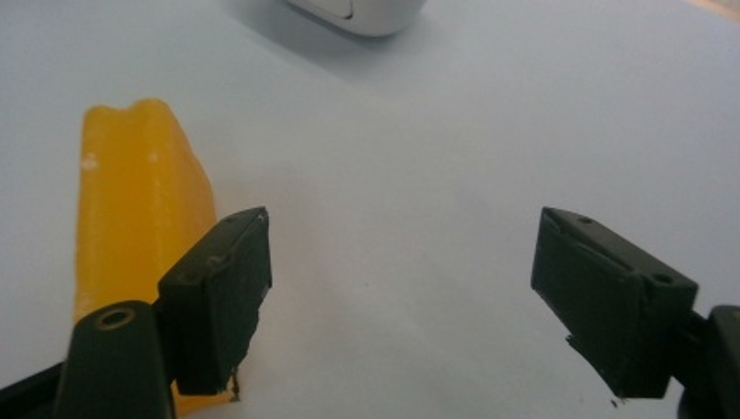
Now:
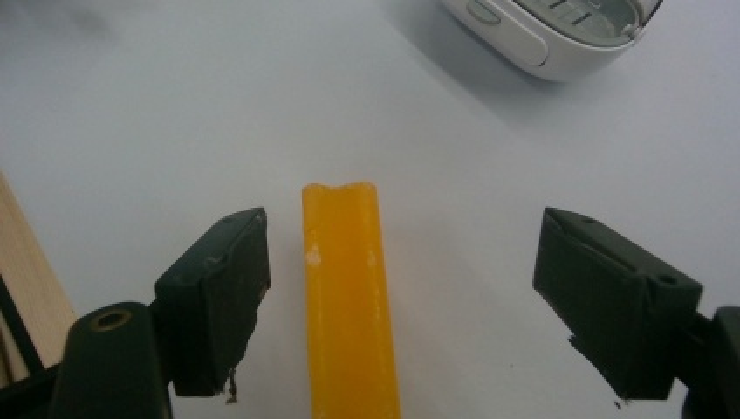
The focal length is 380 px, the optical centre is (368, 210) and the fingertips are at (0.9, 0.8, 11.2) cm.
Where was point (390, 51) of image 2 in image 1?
[227, 35]
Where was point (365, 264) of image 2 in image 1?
[150, 179]
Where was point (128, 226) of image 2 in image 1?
out of view
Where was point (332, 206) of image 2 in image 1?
[116, 125]
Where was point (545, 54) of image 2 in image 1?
[349, 3]
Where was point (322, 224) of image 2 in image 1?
[103, 138]
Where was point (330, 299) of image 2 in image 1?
[106, 198]
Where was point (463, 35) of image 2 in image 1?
[295, 15]
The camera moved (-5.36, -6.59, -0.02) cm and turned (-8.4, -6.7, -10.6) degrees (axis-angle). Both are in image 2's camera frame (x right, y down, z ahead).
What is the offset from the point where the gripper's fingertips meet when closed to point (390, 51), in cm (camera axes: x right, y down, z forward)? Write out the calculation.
Match in image 1: (227, 35)
Lens distortion: small
Corrected for the turn = (227, 35) rotated by (8.4, 6.7, 10.6) degrees = (307, -52)
Parallax in y = -52 − 51 = -103 px
Pixels from centre = -52 − 210 = -262 px
Depth = (focal length × move down − pixels from centre × move ahead) ÷ parallax = (380 × (-6.59) − (-262) × (-0.02)) ÷ (-103) = (-2504.2 − 5.24) ÷ (-103) = -2509.44 ÷ (-103) = 24.4 cm
Right of the camera = (x − centre x) × depth ÷ focal length = (390 − 368) × 24.4 ÷ 380 = 1.4 cm
Down from the camera = (y − centre y) × depth ÷ focal length = (51 − 210) × 24.4 ÷ 380 = -10.2 cm
Offset = (right, down, depth) − fingertips = (1.4, -10.2, 24.4) − (0.9, 0.8, 11.2) = (0.5, -11.0, 13.2) cm
Would closing now pinch that exact spot? no
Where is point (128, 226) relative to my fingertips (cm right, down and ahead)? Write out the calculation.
Match in image 1: out of view, so can't triangulate
Depth ≈ 20.4 cm
Right of the camera = (x − centre x) × depth ÷ focal length = (128 − 368) × 20.4 ÷ 380 = -12.9 cm
Down from the camera = (y − centre y) × depth ÷ focal length = (226 − 210) × 20.4 ÷ 380 = 0.9 cm
Offset = (right, down, depth) − fingertips = (-12.9, 0.9, 20.4) − (0.9, 0.8, 11.2) = (-13.8, 0.1, 9.2) cm
Would closing now pinch that exact spot? no
